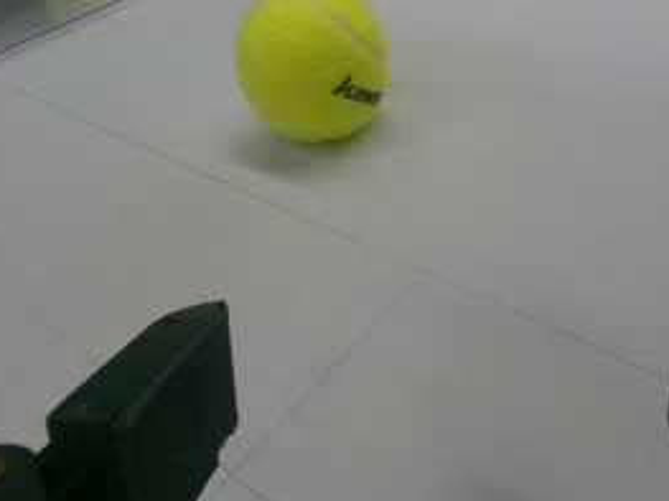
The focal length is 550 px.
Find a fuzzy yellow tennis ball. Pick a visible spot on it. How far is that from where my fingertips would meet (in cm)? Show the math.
Where the fingertips would meet: pixel (444, 347), depth ≈ 11.2 cm
Fuzzy yellow tennis ball: pixel (309, 41), depth ≈ 21.4 cm
Forward = object depth − fingertip depth = 21.4 − 11.2 = 10.2 cm
Right of the fingertips ≈ -4.4 cm
Down from the fingertips ≈ -11.1 cm
Distance = √(forward² + right² + down²) = √(10.2² + (-4.4)² + (-11.1)²) = 15.7 cm
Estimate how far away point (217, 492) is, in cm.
14.8
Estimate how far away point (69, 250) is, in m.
0.222
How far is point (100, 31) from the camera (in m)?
0.381
